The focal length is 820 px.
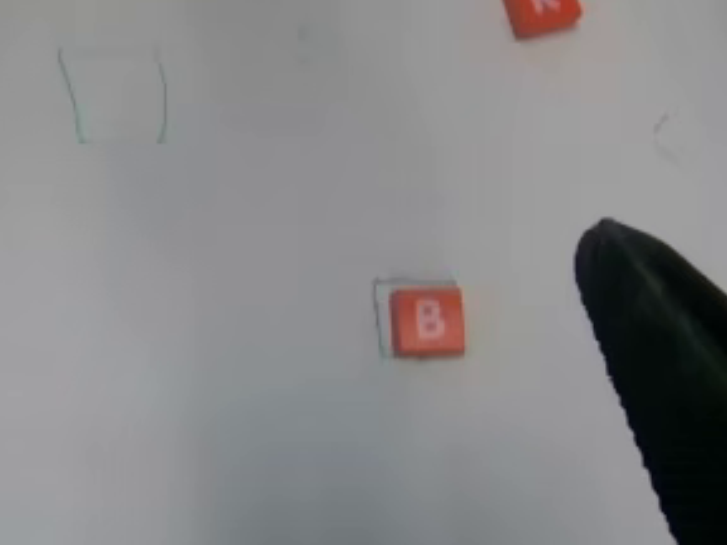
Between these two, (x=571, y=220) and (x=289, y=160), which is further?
(x=571, y=220)

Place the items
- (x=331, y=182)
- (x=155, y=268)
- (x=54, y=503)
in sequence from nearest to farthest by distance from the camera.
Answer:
(x=54, y=503), (x=155, y=268), (x=331, y=182)

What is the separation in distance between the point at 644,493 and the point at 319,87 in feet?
0.802

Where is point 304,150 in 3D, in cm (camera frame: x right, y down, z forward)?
(-3.0, -5.9, 39.8)

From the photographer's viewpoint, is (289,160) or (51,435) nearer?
(51,435)

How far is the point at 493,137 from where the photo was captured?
0.421 metres

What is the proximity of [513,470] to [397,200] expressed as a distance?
13.6 cm

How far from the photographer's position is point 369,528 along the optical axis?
375mm

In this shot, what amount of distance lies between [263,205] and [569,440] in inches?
7.05

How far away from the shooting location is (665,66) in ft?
1.469

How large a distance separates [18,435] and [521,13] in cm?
31.3

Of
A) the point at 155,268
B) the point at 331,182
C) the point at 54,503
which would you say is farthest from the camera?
the point at 331,182

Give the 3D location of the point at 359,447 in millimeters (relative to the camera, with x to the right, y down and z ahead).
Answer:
(-3, 80, 380)

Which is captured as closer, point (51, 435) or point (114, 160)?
point (51, 435)

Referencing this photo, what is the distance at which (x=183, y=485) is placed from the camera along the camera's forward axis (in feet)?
1.177

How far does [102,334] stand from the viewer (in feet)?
1.187

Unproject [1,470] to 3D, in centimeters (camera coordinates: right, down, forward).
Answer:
(-16.1, 8.9, 34.1)

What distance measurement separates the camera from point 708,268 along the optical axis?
0.434 m

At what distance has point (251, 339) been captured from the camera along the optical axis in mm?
377

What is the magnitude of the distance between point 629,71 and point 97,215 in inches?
10.87

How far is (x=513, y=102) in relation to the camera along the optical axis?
16.78 inches

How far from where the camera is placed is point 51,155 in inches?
14.57

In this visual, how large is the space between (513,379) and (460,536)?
0.076 m
